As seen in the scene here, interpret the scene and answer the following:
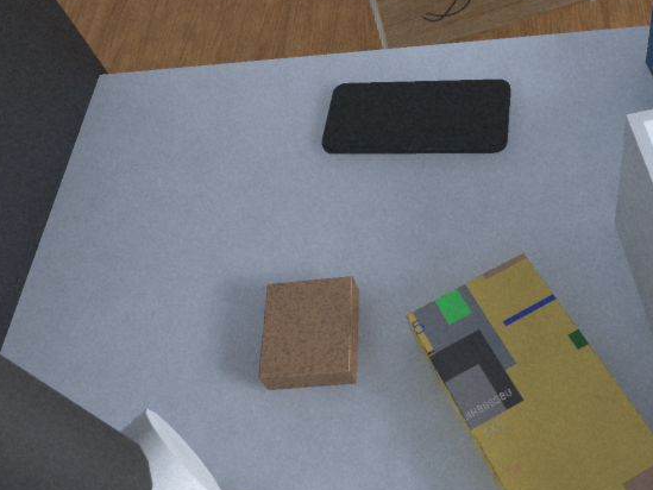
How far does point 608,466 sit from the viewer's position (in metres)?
0.412

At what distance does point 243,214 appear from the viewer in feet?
2.039

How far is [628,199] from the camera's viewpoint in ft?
1.544

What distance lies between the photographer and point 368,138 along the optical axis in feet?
2.031

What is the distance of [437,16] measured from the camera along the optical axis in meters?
1.814

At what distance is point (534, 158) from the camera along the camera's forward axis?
57.7cm

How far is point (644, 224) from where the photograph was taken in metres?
0.444

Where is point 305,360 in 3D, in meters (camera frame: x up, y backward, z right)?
(-0.077, -0.514, -0.014)

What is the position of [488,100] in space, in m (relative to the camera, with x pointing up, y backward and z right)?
(0.118, -0.608, 0.132)

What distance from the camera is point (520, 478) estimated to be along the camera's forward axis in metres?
0.422

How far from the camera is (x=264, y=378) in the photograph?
51.6 cm
